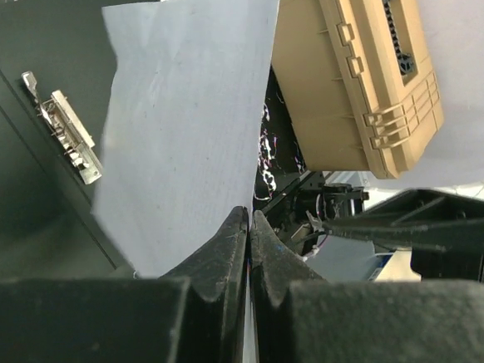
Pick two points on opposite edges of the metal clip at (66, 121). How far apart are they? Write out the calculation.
Actual size ≈ 3.1 cm
Opposite edges: (52, 131), (76, 115)
Size in the image = √((76 - 52)² + (131 - 115)²) = 29 px
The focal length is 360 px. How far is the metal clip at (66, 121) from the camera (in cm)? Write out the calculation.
Depth = focal length · actual size / size in the image = 360 · 3.1 / 29 = 38.5 cm
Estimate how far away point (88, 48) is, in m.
0.424
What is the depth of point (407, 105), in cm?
56.3
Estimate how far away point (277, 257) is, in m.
0.088
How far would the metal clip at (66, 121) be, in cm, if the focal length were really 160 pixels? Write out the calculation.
Depth = focal length · actual size / size in the image = 160 · 3.1 / 29 = 17.1 cm
